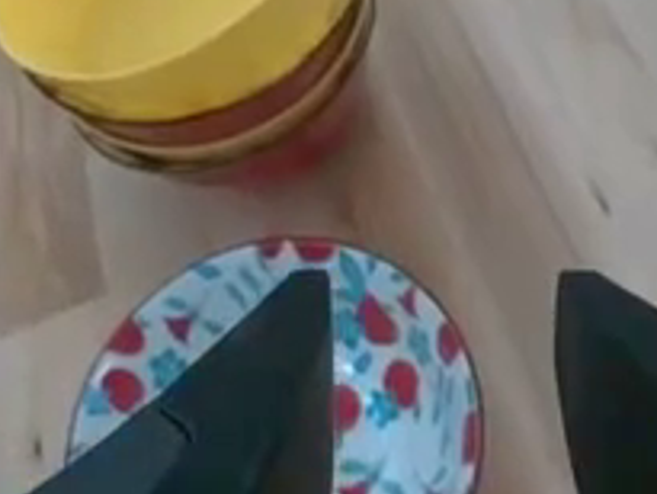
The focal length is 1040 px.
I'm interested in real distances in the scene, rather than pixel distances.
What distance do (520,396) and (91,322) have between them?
16.2 centimetres

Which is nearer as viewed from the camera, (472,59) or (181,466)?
(181,466)

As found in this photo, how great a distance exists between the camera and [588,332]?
94 mm

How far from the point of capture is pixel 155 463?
0.223 feet

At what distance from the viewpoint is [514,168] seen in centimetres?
37.5

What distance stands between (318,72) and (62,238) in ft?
0.488

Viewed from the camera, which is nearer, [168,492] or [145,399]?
[168,492]

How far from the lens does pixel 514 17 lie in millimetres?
406

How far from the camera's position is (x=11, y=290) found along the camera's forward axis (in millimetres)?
413

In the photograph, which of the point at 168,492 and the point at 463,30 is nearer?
the point at 168,492

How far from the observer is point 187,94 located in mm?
299

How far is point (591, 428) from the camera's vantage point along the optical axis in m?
0.095

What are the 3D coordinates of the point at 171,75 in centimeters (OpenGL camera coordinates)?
(-4.4, 4.8, -29.1)

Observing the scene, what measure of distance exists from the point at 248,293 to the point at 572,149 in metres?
0.130

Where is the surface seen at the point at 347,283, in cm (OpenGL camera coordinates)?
(0.6, -1.0, -31.7)

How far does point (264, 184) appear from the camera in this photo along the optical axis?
404 millimetres

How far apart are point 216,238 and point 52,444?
0.092 meters

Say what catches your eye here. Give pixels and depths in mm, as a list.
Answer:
- floral bowl [399, 412]: 323 mm
